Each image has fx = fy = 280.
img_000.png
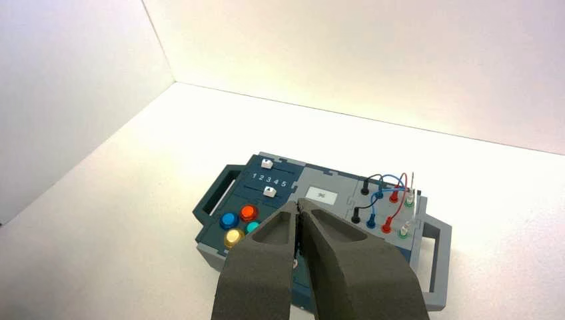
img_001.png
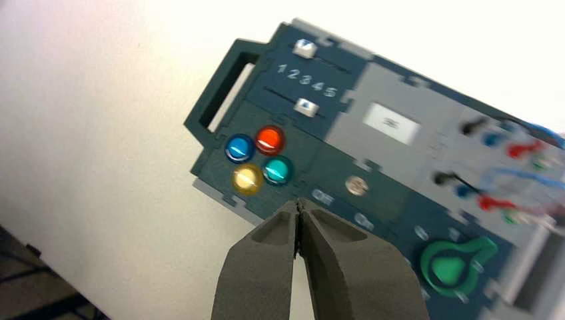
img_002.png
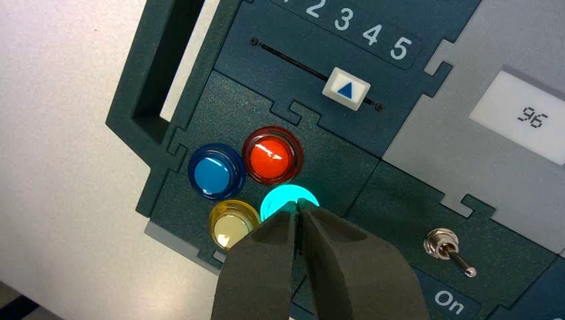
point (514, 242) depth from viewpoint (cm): 13.9
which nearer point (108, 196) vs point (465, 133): point (465, 133)
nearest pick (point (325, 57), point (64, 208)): point (325, 57)
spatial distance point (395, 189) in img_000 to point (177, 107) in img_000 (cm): 68.7
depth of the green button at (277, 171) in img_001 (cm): 27.9
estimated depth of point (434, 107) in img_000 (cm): 60.3
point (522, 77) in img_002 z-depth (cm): 12.5
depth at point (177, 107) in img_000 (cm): 86.6
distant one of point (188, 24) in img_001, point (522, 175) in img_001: point (188, 24) in img_001
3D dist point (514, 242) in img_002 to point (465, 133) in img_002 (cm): 6.1
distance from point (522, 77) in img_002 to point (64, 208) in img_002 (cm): 37.4
